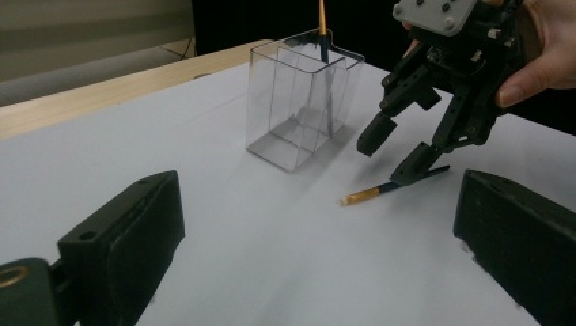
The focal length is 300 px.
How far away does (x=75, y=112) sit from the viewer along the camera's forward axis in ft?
1.125

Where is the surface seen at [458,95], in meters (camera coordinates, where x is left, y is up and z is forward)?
(-0.127, 0.050, 0.218)

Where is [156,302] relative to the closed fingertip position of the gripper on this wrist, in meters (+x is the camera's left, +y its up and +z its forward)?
(0.088, -0.075, 0.061)

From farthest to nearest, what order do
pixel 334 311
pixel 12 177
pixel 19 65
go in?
pixel 19 65, pixel 12 177, pixel 334 311

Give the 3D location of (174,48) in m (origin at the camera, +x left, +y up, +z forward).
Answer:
(0.743, 0.753, 1.923)

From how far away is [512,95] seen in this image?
0.200m

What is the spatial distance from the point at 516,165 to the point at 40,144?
1.655 ft

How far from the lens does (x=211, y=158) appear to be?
0.282 meters

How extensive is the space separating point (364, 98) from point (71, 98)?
389mm

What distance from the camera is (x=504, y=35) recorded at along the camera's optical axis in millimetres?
182

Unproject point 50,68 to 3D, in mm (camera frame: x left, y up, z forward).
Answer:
(992, 396, 1223)

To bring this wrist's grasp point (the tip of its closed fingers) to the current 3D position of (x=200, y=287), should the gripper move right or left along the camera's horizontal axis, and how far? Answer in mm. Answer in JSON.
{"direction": "left", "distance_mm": 65}

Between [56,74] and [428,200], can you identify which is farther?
[56,74]

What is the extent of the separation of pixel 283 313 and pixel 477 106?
0.641 ft

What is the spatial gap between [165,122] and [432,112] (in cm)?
36.2

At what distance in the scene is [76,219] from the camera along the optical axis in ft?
0.687

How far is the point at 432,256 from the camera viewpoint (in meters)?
0.228

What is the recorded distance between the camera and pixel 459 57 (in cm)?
21.2

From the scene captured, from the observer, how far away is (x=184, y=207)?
0.234 meters

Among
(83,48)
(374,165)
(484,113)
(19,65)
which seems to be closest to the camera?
(484,113)

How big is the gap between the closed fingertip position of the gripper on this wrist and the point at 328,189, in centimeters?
16.1

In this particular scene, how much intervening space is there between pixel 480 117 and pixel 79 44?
1573mm

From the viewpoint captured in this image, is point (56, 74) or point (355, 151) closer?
point (355, 151)

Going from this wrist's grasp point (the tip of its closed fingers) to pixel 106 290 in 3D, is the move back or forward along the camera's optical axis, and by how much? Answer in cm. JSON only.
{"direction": "back", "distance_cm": 5.4}

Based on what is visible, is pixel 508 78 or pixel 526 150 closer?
pixel 508 78

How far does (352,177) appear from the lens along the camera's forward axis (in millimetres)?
290

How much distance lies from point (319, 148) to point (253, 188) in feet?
0.313
